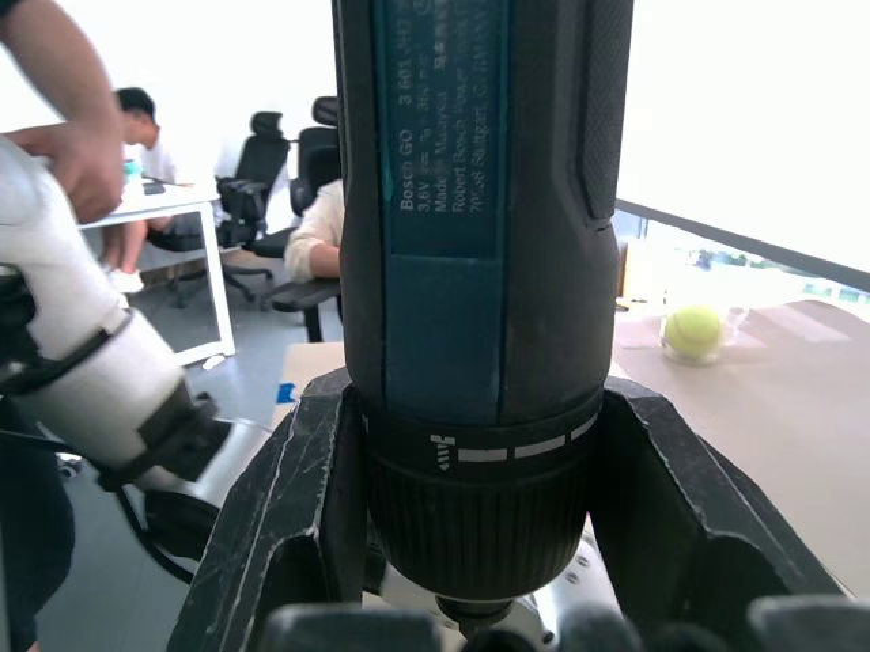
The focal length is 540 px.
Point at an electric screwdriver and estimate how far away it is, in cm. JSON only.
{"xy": [481, 107], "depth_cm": 5.8}
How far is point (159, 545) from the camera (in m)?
0.271
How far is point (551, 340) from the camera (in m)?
0.067
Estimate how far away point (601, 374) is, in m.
0.075
